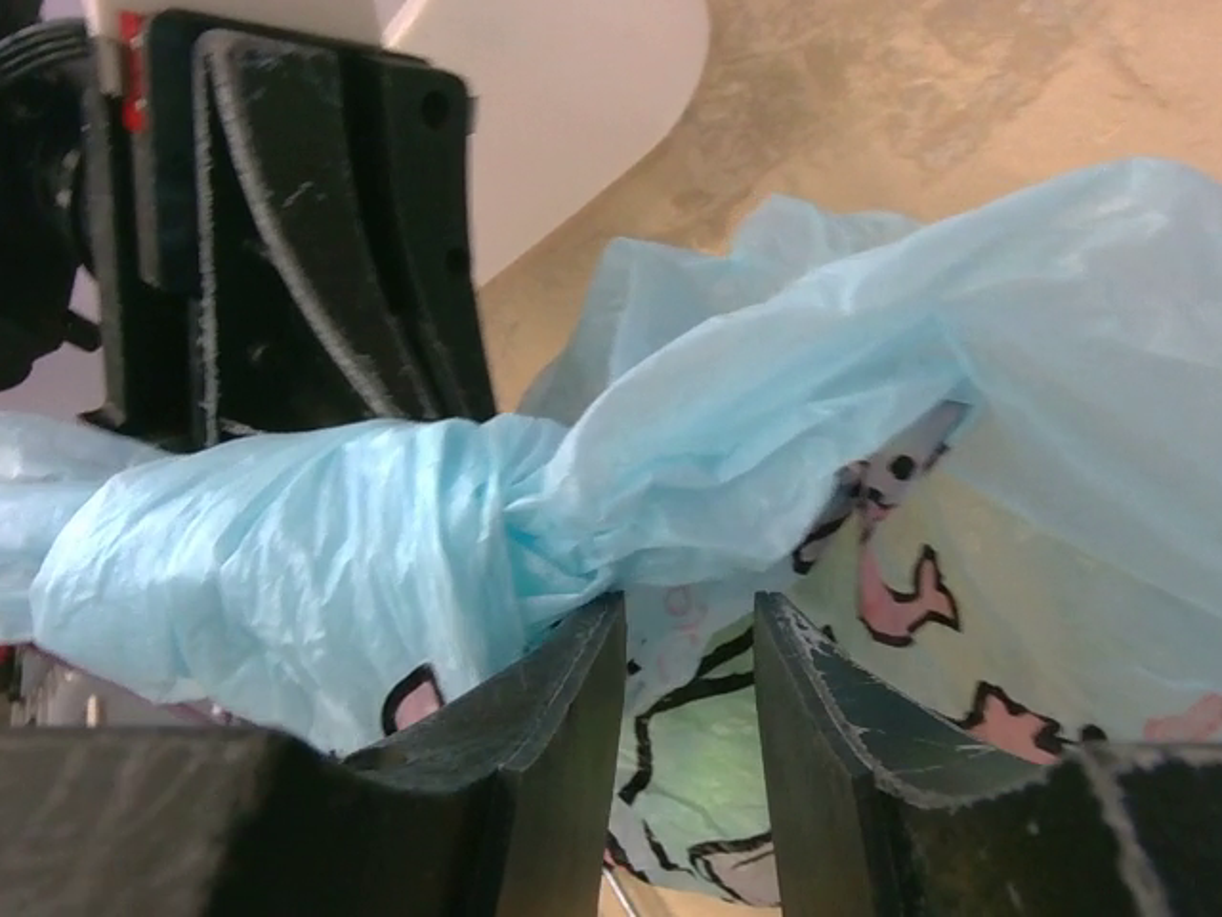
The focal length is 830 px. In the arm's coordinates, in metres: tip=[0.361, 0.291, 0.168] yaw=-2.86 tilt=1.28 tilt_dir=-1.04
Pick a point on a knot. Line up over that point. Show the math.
Knot: pixel (520, 507)
Going straight down, the gripper lands at: (684, 616)
Gap right in the picture: about -0.004 m
Gap up in the picture: about 0.012 m
Picture right, in the arm's axes = (cos(yaw), sin(yaw)) = (cos(-2.86), sin(-2.86)) = (-0.961, -0.278)
Picture up, in the arm's axes = (-sin(yaw), cos(yaw)) = (0.278, -0.961)
Move = gap right * picture right + gap up * picture up = -0.004 * (-0.961, -0.278) + 0.012 * (0.278, -0.961) = (0.007, -0.010) m
Goal = tip + move = (0.361, 0.291) + (0.007, -0.010) = (0.368, 0.281) m
Length of the move = sqrt(0.007^2 + (-0.010)^2) = 0.012 m
Lined up before the move (within 0.02 m)? 0.012 < 0.02, so yes
